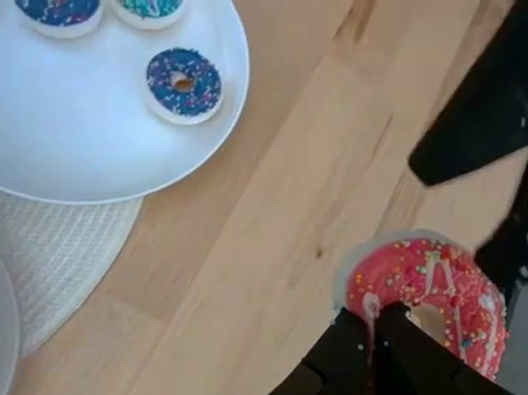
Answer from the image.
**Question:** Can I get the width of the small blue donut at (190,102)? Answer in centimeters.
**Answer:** I'd put it at 4.4 cm.

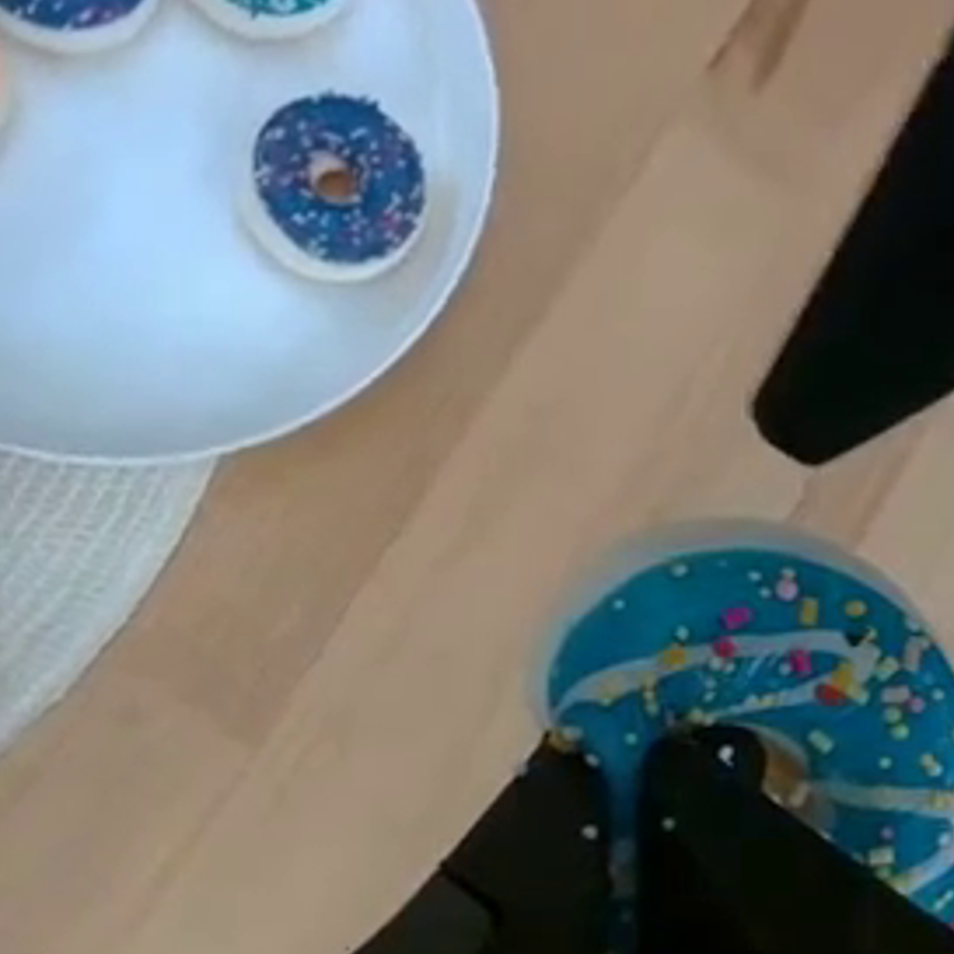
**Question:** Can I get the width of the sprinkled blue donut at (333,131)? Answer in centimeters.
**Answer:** I'd put it at 4.4 cm.

